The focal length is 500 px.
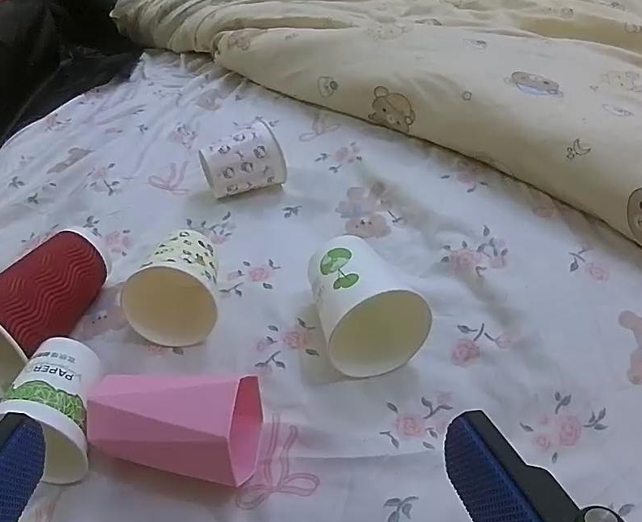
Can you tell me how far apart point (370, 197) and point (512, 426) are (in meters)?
0.258

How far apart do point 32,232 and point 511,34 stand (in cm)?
63.6

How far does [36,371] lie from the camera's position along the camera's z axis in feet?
0.899

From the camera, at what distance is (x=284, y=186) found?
508mm

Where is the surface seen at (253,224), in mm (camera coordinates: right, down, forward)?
(-63, -35, 466)

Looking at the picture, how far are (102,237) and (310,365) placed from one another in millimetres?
258

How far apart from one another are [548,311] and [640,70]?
0.359 metres

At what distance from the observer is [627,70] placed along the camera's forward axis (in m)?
0.471

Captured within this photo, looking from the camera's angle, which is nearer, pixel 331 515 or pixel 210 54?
pixel 331 515

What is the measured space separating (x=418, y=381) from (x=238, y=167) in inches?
10.48

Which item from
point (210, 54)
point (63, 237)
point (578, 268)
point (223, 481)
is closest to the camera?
point (223, 481)

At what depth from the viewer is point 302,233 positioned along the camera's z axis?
448 mm

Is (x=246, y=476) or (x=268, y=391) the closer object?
(x=246, y=476)

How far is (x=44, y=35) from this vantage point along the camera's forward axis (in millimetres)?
829

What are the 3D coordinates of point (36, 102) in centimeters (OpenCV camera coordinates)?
(-49.0, -28.6, 74.6)

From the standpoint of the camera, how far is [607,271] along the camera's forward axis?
34.8 cm

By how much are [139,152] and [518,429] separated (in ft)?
1.651

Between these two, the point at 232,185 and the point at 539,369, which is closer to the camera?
the point at 539,369

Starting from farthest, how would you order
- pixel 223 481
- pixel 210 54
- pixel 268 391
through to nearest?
pixel 210 54 → pixel 268 391 → pixel 223 481

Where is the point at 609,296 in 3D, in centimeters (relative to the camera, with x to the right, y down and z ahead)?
(22.0, 2.4, 33.2)

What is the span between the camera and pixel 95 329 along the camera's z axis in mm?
374

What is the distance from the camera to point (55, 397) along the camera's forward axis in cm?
26.3

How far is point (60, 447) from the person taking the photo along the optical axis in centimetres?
25.4
